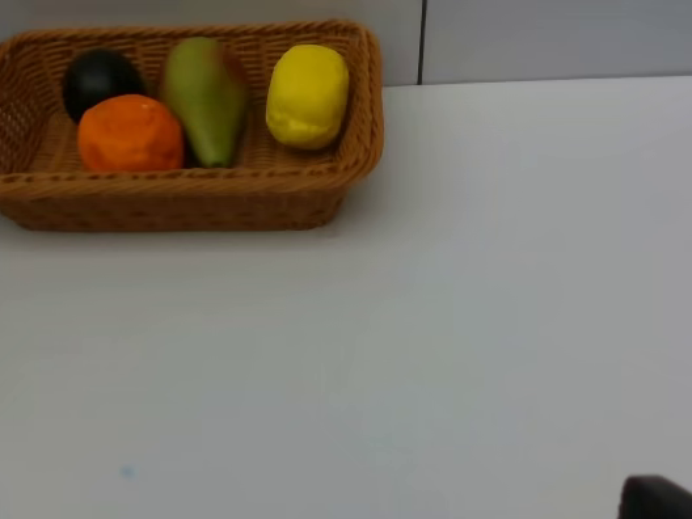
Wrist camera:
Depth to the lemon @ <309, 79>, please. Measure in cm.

The camera is separated from the lemon @ <309, 79> by 55.8 cm.

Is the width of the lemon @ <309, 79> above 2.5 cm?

Yes

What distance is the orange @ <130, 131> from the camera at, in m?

The camera sees the orange @ <130, 131> at a depth of 0.537 m.

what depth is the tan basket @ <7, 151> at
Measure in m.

The distance from the camera to the tan basket @ <7, 151> is 0.592 m.

